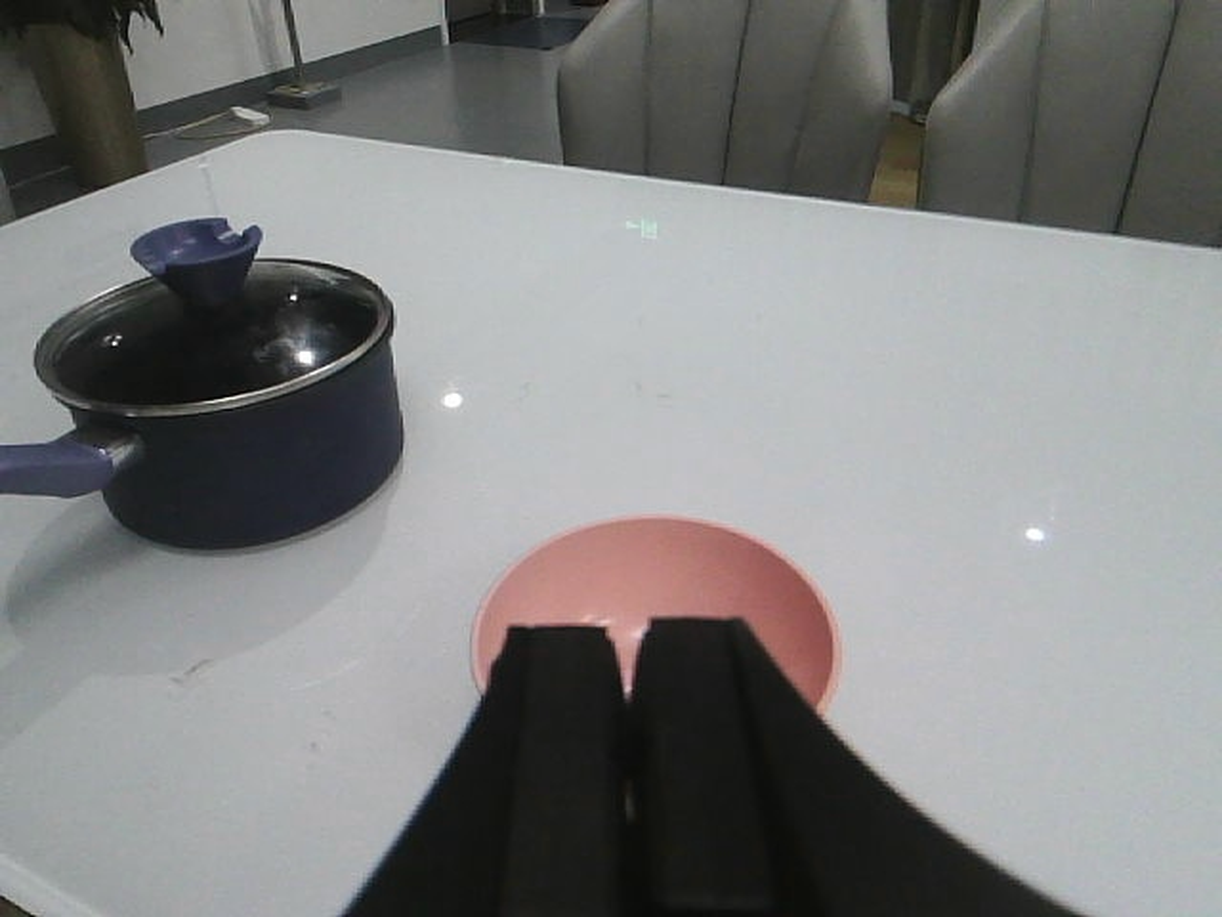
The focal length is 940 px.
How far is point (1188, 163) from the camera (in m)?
1.122
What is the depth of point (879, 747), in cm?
37.1
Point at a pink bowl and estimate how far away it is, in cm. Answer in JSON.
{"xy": [617, 574], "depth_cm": 40.3}
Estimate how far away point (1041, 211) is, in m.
1.205
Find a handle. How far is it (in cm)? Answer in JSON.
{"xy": [79, 463], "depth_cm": 40.6}
